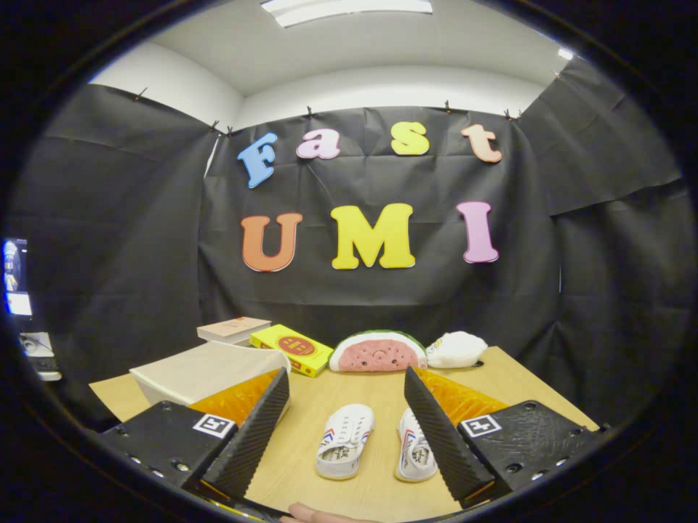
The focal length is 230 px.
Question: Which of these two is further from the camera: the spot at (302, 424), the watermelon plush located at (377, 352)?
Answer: I'd go with the watermelon plush located at (377, 352).

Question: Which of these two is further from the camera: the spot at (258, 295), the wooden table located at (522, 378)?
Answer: I'd go with the spot at (258, 295).

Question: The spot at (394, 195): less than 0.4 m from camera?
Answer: No

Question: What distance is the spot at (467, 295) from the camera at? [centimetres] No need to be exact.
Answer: 90 cm or so.

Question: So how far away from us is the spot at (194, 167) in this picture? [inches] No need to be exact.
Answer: Looks like 46 in.

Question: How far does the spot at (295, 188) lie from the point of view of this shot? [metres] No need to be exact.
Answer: The camera is 1.12 m from the spot at (295, 188).

